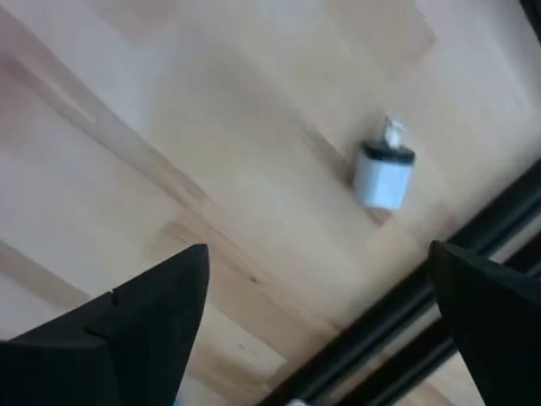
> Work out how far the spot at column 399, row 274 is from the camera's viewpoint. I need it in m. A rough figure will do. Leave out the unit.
0.27
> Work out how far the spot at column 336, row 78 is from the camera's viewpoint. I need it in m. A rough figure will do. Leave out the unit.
0.22
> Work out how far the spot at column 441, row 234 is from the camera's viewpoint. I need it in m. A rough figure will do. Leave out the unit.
0.26
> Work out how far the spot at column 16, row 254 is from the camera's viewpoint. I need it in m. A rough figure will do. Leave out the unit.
0.23
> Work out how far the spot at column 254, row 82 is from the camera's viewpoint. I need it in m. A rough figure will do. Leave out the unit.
0.21
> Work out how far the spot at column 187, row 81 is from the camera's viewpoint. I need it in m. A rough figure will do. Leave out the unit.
0.21
